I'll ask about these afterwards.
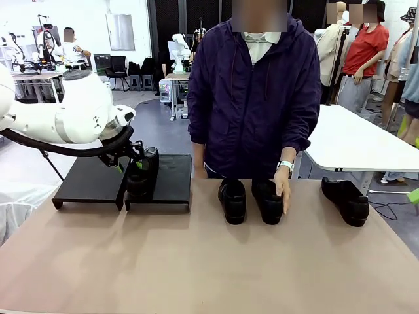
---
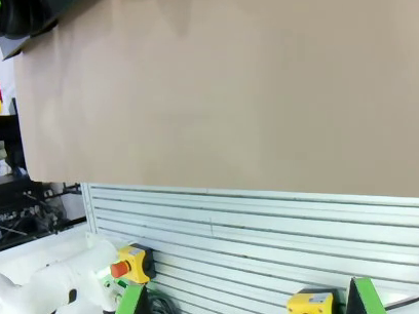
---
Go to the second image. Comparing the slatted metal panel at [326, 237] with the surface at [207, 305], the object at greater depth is the surface at [207, 305].
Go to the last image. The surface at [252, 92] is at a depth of 18 inches.
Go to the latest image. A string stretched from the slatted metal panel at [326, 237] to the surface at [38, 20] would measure 27 inches.
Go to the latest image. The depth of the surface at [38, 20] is 26 inches.
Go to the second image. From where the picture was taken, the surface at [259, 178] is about 19 inches away.
